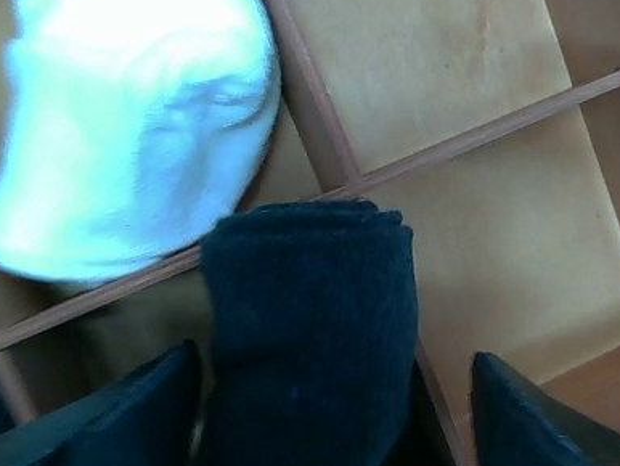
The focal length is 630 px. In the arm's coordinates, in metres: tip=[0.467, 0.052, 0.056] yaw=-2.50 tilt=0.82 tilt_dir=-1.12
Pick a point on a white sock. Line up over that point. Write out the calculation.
White sock: pixel (129, 92)
Going straight down, the gripper lands at: (334, 363)
Gap right in the image ≈ -0.044 m
Gap up in the image ≈ 0.059 m
Image right, in the arm's axes = (cos(yaw), sin(yaw)) = (cos(-2.50), sin(-2.50)) = (-0.801, -0.598)
Image up, in the arm's axes = (-sin(yaw), cos(yaw)) = (0.598, -0.801)
Move = gap right · image right + gap up · image up = -0.044 · (-0.801, -0.598) + 0.059 · (0.598, -0.801) = (0.071, -0.021) m
New position = tip + move = (0.467, 0.052) + (0.071, -0.021) = (0.538, 0.031) m
Length of the move = √(0.071² + (-0.021)²) = 0.074 m
Already lined up (within 0.02 m)? 0.074 ≥ 0.02, so no
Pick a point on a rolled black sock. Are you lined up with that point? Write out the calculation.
Rolled black sock: pixel (305, 333)
Going straight down, the gripper lands at: (334, 363)
Gap right in the image ≈ -0.009 m
Gap up in the image ≈ 0.011 m
Image right, in the arm's axes = (cos(yaw), sin(yaw)) = (cos(-2.50), sin(-2.50)) = (-0.801, -0.598)
Image up, in the arm's axes = (-sin(yaw), cos(yaw)) = (0.598, -0.801)
Move = gap right · image right + gap up · image up = -0.009 · (-0.801, -0.598) + 0.011 · (0.598, -0.801) = (0.014, -0.003) m
New position = tip + move = (0.467, 0.052) + (0.014, -0.003) = (0.481, 0.049) m
Length of the move = √(0.014² + (-0.003)²) = 0.014 m
Lined up (within 0.02 m)? 0.014 < 0.02, so yes
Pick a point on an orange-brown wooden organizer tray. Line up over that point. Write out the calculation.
Orange-brown wooden organizer tray: pixel (410, 28)
Going straight down, the gripper lands at: (334, 363)
Gap right in the image ≈ 0.027 m
Gap up in the image ≈ 0.090 m
Image right, in the arm's axes = (cos(yaw), sin(yaw)) = (cos(-2.50), sin(-2.50)) = (-0.801, -0.598)
Image up, in the arm's axes = (-sin(yaw), cos(yaw)) = (0.598, -0.801)
Move = gap right · image right + gap up · image up = 0.027 · (-0.801, -0.598) + 0.090 · (0.598, -0.801) = (0.032, -0.088) m
New position = tip + move = (0.467, 0.052) + (0.032, -0.088) = (0.499, -0.036) m
Length of the move = √(0.032² + (-0.088)²) = 0.094 m
Already lined up (within 0.02 m)? 0.094 ≥ 0.02, so no
